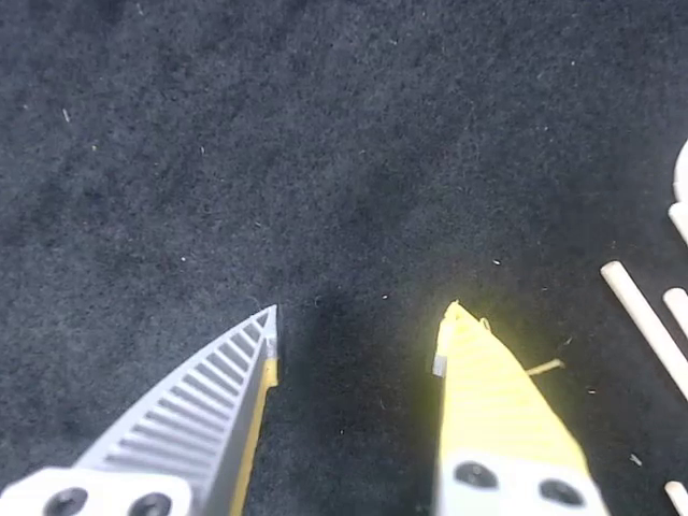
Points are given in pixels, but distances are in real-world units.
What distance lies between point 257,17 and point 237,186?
0.159 ft

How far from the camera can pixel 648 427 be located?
14.2 cm

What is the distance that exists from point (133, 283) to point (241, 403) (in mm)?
67

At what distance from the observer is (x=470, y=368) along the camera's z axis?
4.11 inches

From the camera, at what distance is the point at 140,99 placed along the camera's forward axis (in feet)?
0.46

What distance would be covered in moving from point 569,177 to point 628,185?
1.8cm

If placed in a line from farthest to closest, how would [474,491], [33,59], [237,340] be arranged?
[33,59] → [237,340] → [474,491]

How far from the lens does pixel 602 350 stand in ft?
0.47

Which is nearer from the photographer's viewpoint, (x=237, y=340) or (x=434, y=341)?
(x=237, y=340)

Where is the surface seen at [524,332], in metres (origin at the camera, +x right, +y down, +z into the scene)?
(0.056, 0.024, 0.142)

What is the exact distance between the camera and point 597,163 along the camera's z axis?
0.470 ft

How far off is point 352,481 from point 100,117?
0.412ft

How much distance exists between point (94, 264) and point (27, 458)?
2.28 inches

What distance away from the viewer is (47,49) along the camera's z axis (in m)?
0.14

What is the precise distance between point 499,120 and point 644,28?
5.2 cm

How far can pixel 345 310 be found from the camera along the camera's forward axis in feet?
0.46

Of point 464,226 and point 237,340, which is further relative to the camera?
point 464,226

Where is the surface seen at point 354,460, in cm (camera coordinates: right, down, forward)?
(0.6, 6.0, 14.1)

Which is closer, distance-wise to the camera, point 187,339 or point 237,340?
point 237,340

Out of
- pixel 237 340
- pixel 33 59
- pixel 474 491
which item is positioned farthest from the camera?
pixel 33 59

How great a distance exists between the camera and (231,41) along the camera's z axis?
0.14 meters

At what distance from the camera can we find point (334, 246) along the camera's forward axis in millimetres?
141

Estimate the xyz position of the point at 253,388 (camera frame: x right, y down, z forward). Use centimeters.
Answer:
(-1.6, 2.7, 9.7)
